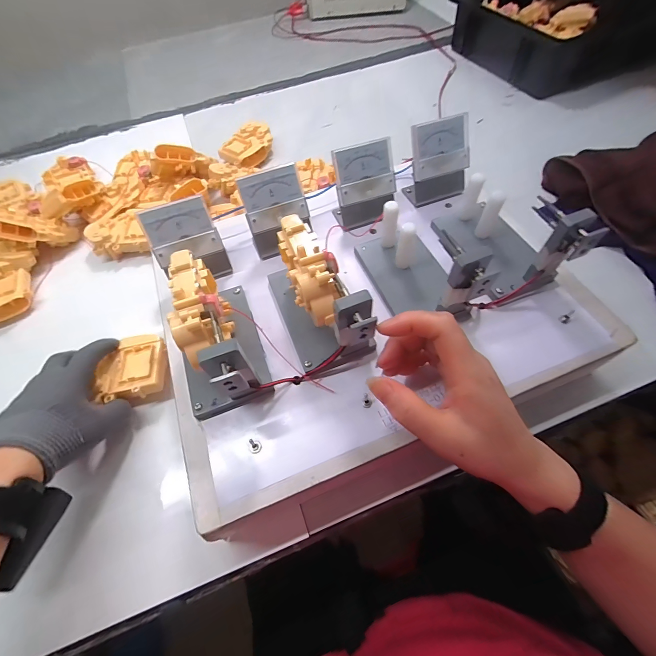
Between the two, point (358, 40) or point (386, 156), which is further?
point (358, 40)

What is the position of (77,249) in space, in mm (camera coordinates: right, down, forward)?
(-372, -116, 494)

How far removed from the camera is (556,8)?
690 mm

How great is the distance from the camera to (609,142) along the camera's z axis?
1.703ft

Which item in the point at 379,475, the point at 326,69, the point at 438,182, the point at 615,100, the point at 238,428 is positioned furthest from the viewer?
the point at 326,69

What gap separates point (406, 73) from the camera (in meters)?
0.73

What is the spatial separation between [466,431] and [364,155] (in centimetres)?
28.8

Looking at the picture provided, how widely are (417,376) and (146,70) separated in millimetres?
1004

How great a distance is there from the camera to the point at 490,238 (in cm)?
36.3

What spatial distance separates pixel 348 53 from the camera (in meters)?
0.78

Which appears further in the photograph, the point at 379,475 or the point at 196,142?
the point at 196,142

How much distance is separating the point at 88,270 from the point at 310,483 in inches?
17.26

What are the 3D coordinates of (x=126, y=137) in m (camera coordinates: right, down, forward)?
(-0.395, -0.374, 0.654)

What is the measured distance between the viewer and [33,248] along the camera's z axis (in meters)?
0.46

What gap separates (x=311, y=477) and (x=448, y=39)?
97.3 centimetres

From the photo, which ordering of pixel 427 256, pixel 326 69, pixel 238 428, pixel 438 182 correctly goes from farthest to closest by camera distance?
1. pixel 326 69
2. pixel 438 182
3. pixel 427 256
4. pixel 238 428

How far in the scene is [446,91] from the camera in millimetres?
691

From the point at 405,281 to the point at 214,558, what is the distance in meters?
0.31

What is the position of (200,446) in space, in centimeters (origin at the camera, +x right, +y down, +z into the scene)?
(-10.4, 9.7, 27.1)

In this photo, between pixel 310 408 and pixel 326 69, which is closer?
pixel 310 408

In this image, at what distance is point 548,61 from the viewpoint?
60.6 centimetres

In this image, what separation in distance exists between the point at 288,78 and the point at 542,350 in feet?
2.62

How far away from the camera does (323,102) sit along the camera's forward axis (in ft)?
2.26
